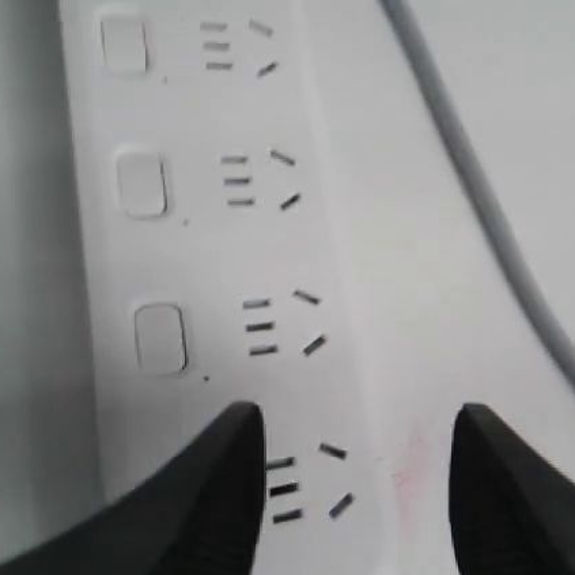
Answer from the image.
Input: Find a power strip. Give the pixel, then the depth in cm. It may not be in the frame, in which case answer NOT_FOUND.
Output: 231,245, 18.5 cm
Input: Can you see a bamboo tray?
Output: no
